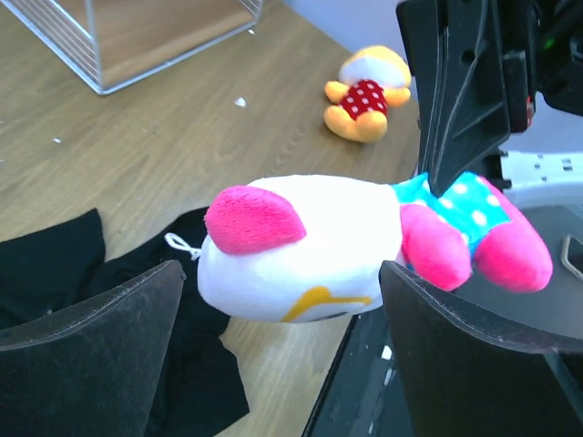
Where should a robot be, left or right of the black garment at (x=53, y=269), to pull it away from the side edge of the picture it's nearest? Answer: right
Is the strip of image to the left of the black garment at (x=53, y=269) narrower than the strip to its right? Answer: yes
